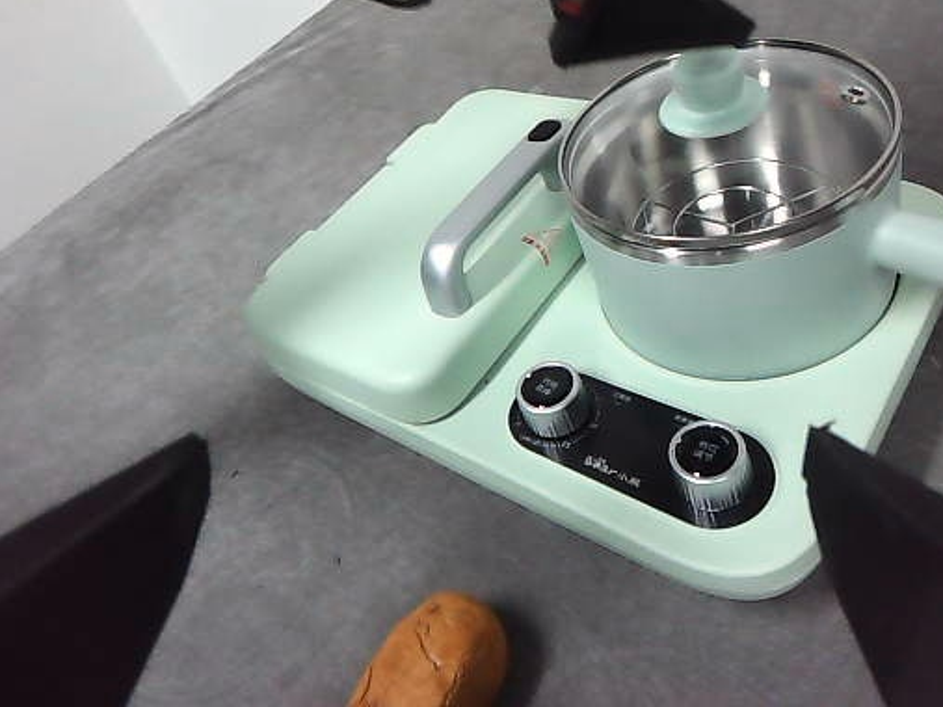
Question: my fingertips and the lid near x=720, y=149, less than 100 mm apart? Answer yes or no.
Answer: no

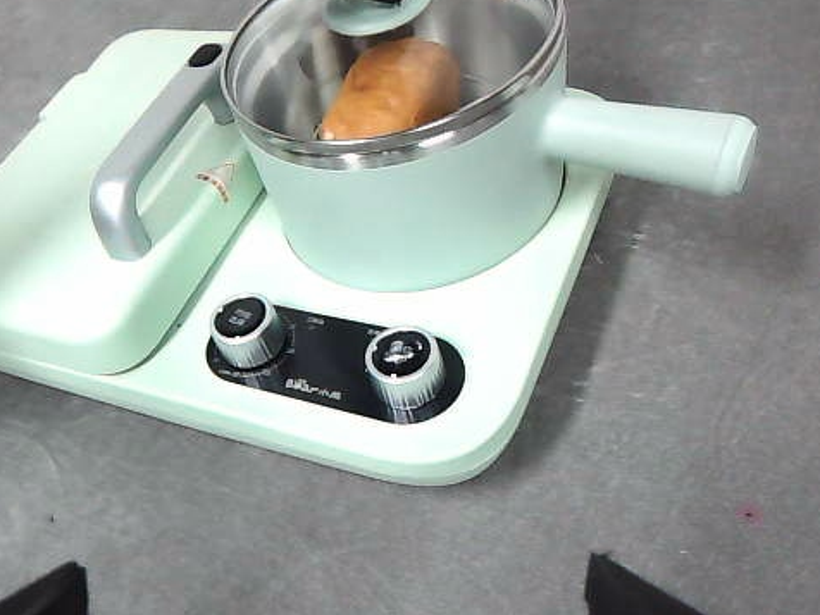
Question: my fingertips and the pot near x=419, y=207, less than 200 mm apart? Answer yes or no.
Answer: no

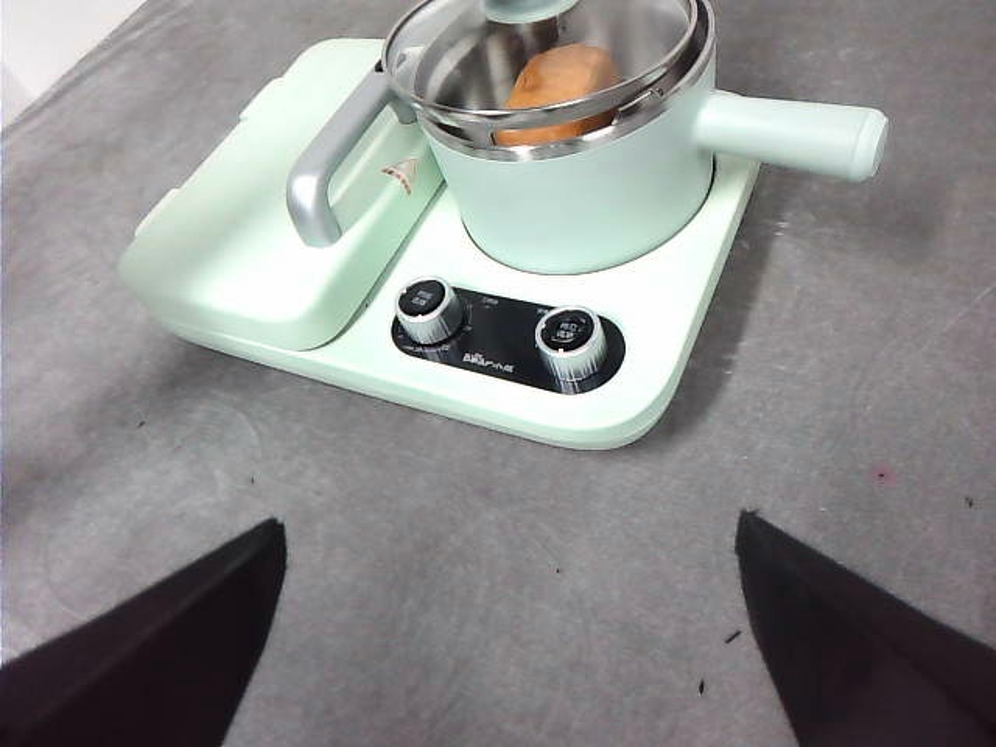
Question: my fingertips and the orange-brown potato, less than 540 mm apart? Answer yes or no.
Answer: yes

